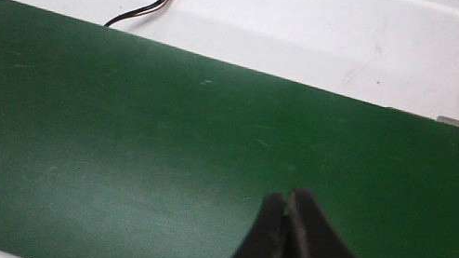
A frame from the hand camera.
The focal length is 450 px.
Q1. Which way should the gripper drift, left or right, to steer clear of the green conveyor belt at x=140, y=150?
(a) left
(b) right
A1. (b)

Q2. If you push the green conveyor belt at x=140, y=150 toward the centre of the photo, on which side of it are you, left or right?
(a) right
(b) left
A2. (b)

